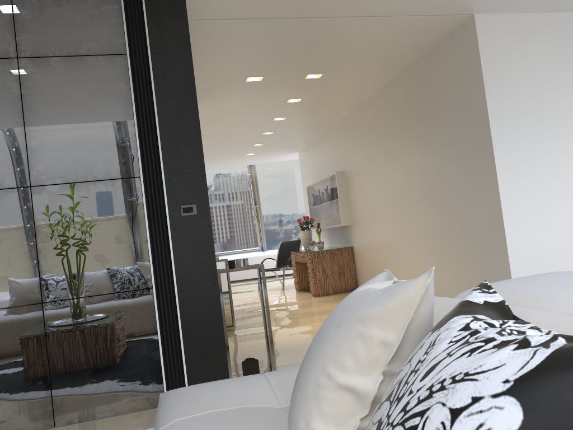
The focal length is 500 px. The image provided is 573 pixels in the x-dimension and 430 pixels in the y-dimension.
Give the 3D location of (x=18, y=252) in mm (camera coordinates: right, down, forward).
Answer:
(-1764, 245, 3263)

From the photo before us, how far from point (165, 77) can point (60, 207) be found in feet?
3.82

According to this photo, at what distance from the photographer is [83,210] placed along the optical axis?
11.1ft

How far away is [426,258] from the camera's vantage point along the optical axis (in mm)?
6019

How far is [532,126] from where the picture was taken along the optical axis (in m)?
4.70

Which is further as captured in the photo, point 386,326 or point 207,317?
point 207,317

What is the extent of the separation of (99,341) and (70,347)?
0.61 ft

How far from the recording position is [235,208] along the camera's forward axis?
13569 mm

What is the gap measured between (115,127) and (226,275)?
130 cm

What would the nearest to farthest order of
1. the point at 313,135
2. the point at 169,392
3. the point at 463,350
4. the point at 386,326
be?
the point at 463,350, the point at 386,326, the point at 169,392, the point at 313,135

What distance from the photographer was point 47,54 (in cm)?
339

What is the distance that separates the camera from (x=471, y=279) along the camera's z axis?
5143 millimetres

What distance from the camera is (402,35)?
4.95 metres

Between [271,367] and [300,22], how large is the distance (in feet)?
9.54

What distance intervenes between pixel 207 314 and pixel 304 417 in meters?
2.57

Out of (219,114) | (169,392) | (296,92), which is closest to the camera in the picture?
(169,392)

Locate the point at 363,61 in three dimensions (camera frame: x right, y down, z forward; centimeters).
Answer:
(86, -173, 558)

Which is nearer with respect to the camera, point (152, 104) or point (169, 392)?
point (169, 392)

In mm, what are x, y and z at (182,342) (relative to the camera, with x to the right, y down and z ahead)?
(-722, 890, 3454)

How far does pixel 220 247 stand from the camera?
13.8 meters

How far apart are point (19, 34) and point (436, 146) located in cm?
412

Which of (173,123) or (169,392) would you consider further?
(173,123)

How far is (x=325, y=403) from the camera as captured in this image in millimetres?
998
